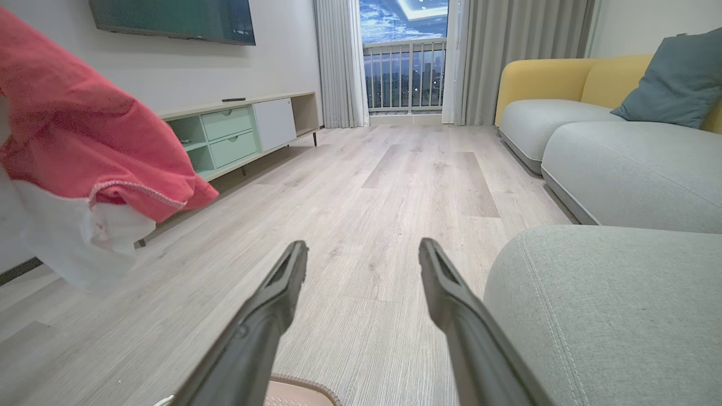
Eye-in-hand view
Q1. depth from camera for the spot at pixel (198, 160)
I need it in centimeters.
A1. Somewhere near 149.9 cm.

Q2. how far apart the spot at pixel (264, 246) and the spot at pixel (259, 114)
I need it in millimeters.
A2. The distance is about 1049 mm.

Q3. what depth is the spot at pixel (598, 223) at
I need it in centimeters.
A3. Estimated at 93.3 cm.

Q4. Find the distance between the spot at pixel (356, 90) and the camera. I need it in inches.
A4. Somewhere near 140.8 in.

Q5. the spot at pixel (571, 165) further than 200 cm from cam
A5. no

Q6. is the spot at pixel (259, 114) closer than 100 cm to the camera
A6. no

